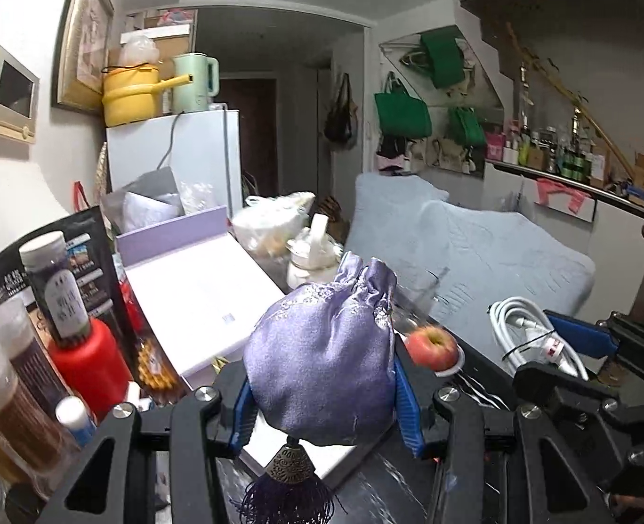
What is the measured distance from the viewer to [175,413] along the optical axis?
0.068m

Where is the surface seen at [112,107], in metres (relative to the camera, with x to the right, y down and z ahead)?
(-0.724, -0.532, 0.694)

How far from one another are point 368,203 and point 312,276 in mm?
679

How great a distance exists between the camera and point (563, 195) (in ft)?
3.438

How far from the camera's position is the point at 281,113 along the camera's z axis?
11.746 feet

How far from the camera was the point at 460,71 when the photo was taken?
1.826m

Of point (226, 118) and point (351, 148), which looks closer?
point (226, 118)

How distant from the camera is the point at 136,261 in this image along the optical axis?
1.387 ft

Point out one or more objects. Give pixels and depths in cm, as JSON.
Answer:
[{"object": "open lilac box", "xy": [203, 303], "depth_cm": 42.2}, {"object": "purple silk pouch", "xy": [321, 359], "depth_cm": 8.7}, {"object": "red bottle", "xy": [85, 364], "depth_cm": 21.8}]

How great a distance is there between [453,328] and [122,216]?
0.788 m

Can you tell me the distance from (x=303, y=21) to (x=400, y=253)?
197.1 cm

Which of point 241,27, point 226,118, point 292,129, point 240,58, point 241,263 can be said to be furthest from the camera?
point 292,129

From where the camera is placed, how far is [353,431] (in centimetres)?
8.2

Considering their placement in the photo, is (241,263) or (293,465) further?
(241,263)

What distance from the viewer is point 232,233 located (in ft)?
1.846

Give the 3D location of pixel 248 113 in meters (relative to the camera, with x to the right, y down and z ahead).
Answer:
(-0.989, -1.983, 3.430)

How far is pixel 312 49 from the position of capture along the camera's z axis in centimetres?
237.6

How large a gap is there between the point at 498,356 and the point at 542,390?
0.496 metres
